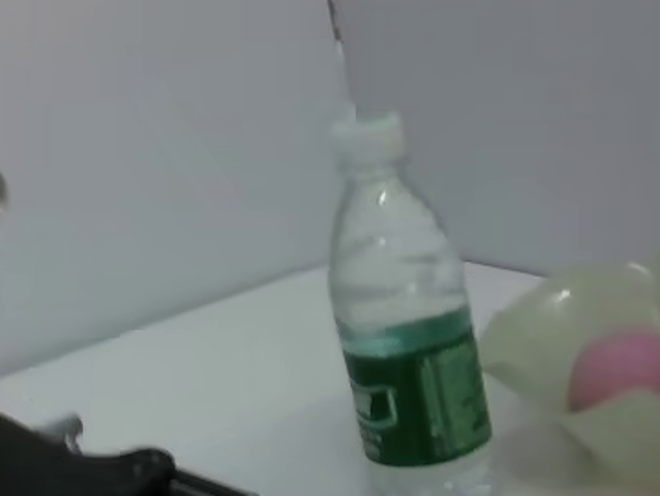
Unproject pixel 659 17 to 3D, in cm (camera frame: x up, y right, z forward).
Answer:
(13.0, 18.5, 65.9)

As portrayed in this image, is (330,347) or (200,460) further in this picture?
(330,347)

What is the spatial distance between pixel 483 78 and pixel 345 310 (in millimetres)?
374

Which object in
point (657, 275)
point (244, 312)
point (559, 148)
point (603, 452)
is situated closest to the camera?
point (603, 452)

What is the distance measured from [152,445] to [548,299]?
24.9 cm

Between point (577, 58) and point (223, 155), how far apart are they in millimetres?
333

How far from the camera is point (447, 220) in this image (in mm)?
913

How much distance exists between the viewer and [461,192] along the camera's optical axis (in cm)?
88.5

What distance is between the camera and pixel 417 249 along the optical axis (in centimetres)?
47.5

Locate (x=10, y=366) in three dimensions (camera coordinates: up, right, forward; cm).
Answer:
(-9.6, -25.9, 88.9)

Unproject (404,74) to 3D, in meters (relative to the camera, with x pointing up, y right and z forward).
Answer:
(0.138, 0.059, 0.904)

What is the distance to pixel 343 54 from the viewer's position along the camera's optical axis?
974 millimetres

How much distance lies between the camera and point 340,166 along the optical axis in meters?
0.480

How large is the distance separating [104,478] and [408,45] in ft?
1.899

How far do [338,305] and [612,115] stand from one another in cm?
29.9

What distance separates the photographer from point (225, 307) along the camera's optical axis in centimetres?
93.7

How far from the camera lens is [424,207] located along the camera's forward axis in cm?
48.5

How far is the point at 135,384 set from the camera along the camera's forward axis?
2.566 feet

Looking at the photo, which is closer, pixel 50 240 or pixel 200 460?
pixel 200 460

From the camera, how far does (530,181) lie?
807 millimetres

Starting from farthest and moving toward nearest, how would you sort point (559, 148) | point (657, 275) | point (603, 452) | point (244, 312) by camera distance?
1. point (244, 312)
2. point (559, 148)
3. point (657, 275)
4. point (603, 452)

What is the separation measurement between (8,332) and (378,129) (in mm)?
517
